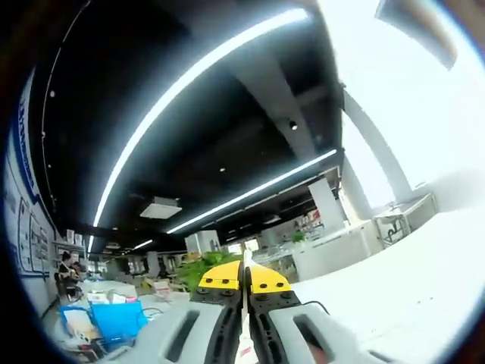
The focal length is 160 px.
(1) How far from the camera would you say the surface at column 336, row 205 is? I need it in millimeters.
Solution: The surface at column 336, row 205 sits about 4697 millimeters away.
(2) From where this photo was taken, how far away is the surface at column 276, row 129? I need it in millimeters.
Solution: It's about 2589 millimeters away.
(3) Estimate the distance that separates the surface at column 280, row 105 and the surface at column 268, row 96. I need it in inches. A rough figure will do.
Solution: About 10 inches, straight-line.
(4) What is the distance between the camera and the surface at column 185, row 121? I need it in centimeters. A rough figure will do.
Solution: 200 centimeters from the camera.
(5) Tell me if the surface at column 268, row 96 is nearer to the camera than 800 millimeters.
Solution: nope
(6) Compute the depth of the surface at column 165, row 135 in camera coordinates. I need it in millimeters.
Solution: It's about 2079 millimeters away.
